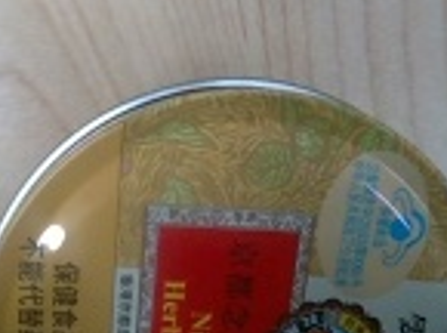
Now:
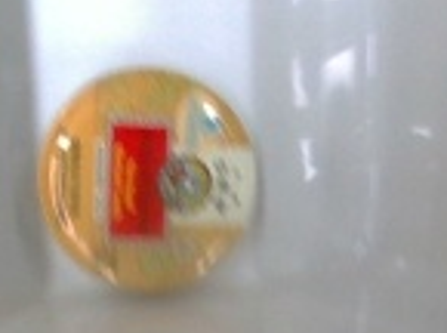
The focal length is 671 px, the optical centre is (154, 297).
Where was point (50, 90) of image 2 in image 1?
out of view
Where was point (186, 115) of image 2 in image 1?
moved
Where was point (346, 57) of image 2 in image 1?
out of view
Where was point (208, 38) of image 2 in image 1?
out of view
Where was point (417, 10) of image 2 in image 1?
out of view
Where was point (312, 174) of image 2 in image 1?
out of view
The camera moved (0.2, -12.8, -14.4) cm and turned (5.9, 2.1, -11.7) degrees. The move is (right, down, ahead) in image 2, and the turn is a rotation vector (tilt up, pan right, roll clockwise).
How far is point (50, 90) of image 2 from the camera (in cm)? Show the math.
Same point in image 1: out of view, so can't triangulate
Depth by eye ≈ 22.7 cm
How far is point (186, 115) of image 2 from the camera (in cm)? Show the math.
Same point in image 1: it moved, so can't triangulate
Depth by eye ≈ 22.1 cm
